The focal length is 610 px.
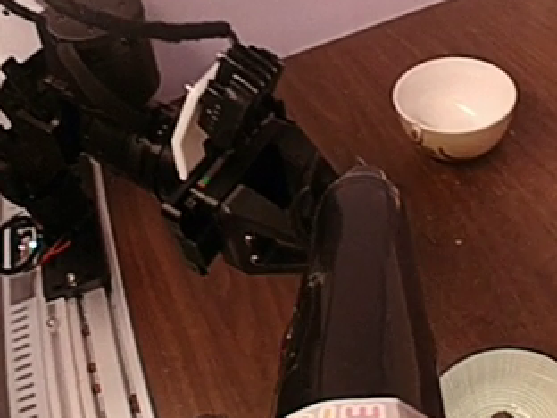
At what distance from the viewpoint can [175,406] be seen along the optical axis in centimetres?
46.1

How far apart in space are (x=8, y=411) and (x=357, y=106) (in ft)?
1.564

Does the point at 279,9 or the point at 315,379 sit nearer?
the point at 315,379

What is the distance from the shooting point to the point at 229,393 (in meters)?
0.460

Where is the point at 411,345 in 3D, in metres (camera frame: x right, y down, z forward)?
(0.025, 0.027, 0.114)

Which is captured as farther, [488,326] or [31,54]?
[488,326]

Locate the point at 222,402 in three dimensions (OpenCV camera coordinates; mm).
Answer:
(-45, 150, 455)

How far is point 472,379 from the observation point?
37.5cm

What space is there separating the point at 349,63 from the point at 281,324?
365mm

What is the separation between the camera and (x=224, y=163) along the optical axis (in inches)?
12.84

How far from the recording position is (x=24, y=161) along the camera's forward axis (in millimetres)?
498

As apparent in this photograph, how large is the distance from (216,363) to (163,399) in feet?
0.173

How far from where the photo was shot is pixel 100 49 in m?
0.314

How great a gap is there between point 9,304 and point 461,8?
0.666 m

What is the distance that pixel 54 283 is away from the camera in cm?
56.0

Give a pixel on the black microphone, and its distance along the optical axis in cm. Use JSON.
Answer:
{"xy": [363, 267], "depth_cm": 14.5}

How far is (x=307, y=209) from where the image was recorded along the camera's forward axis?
1.037 feet

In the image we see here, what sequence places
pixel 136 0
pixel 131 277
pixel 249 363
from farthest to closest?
pixel 131 277, pixel 249 363, pixel 136 0
